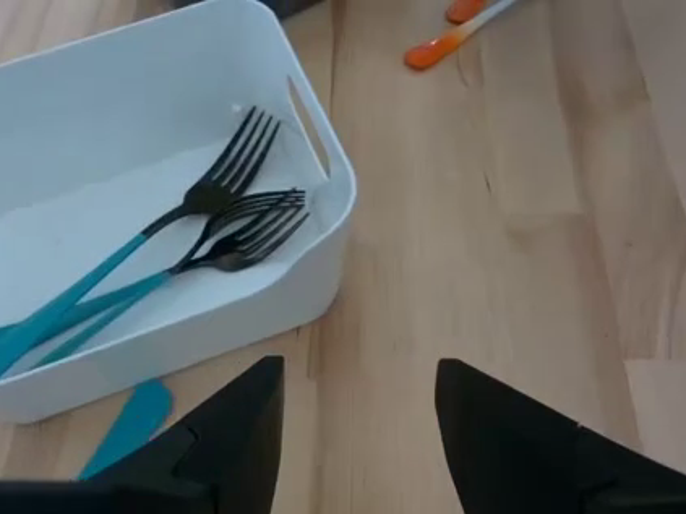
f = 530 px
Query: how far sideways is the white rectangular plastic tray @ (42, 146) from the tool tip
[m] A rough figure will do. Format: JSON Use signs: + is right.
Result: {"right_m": -0.15}
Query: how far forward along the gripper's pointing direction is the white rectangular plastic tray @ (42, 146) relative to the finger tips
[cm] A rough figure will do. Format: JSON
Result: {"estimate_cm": 18}
